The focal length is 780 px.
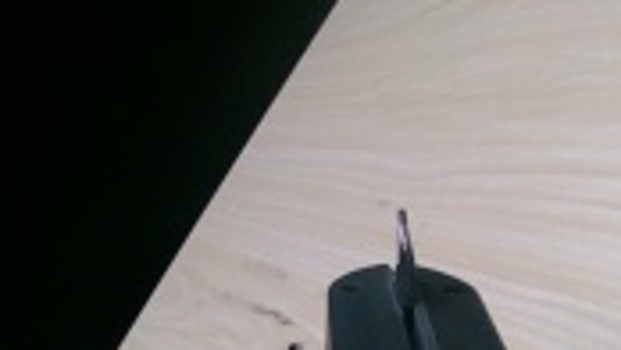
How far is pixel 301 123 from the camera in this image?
572 mm

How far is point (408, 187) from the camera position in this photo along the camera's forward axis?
414 mm

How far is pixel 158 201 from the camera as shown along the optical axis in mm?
1193

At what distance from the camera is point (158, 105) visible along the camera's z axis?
3.892 ft

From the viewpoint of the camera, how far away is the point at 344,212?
44.8 centimetres

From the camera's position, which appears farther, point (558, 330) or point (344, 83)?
point (344, 83)

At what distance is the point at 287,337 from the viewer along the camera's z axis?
16.32 inches

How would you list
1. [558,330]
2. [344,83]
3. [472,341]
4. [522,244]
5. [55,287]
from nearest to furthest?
1. [472,341]
2. [558,330]
3. [522,244]
4. [344,83]
5. [55,287]

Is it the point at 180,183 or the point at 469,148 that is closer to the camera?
the point at 469,148

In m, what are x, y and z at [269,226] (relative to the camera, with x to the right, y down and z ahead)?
(-0.027, 0.035, 0.512)

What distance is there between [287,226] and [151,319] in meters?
0.148

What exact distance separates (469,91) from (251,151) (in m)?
0.227

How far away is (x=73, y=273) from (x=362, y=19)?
0.715 metres

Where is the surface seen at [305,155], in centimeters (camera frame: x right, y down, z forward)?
(-0.4, -1.2, 53.5)

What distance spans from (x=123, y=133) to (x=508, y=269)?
922mm

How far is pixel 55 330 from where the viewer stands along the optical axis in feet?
3.708

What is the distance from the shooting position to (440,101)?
44.3 cm

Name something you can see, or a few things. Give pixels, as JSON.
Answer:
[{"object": "thin handle", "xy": [405, 237]}]
